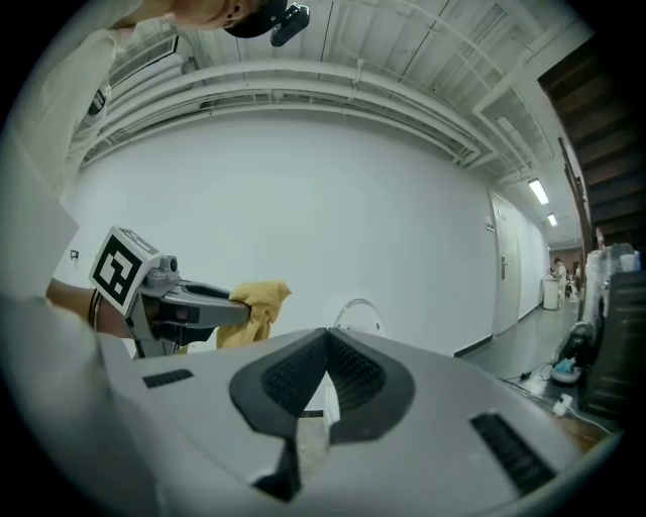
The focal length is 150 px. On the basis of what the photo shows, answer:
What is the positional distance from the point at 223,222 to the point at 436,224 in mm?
1660

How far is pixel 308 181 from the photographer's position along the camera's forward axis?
0.995 meters

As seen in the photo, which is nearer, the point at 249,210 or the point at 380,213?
the point at 249,210

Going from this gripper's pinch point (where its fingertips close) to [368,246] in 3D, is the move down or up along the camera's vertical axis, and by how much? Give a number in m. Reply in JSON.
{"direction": "up", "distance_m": 0.110}

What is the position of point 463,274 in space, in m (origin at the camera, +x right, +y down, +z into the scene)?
(1.326, 0.183, 1.169)

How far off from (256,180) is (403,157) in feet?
4.170

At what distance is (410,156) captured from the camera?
1189 millimetres

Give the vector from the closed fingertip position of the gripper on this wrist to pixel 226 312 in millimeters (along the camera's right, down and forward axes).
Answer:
(-110, 14, 46)

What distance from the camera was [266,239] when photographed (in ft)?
2.981

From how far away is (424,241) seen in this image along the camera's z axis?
3.630 ft

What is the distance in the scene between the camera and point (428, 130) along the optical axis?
3.607 feet

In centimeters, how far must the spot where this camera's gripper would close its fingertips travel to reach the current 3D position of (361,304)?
88.6

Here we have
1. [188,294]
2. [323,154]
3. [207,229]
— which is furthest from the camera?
[323,154]

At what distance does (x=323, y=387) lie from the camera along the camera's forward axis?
71.3cm

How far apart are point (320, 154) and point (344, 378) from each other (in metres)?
1.273

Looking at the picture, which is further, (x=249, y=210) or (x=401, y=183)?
(x=401, y=183)

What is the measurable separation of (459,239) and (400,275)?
0.827 meters

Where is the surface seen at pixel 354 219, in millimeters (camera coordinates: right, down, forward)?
(194, -245, 1021)

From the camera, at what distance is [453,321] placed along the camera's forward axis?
1104mm

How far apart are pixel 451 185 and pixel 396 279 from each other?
4.095 ft

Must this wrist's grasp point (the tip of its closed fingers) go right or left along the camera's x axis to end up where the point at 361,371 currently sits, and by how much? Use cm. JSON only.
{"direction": "right", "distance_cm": 2.6}

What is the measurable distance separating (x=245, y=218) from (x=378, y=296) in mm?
1021

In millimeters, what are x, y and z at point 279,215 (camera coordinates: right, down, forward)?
(-306, -256, 938)

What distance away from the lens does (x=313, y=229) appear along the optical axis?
3.167 ft

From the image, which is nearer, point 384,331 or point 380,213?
point 384,331

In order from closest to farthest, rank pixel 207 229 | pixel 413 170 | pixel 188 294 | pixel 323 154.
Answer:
pixel 188 294 → pixel 207 229 → pixel 323 154 → pixel 413 170

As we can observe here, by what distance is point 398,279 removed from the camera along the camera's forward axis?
103.2 centimetres
